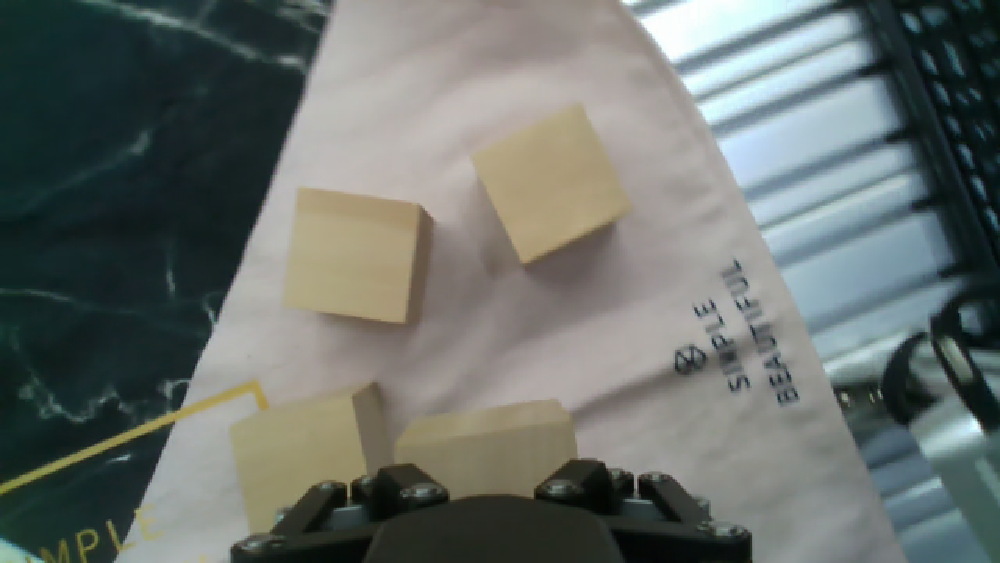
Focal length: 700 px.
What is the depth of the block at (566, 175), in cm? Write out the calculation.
True size ≈ 5.9 cm
Endpoints: (496, 211), (607, 156)
Size in the image = sqrt((607 - 496)^2 + (211 - 156)^2) = 124 px
Distance = focal length * true size / size in the image = 700 * 5.9 / 124 = 33.3 cm
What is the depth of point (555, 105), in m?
0.40
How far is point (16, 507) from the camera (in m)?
0.40
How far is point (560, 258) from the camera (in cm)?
39.5
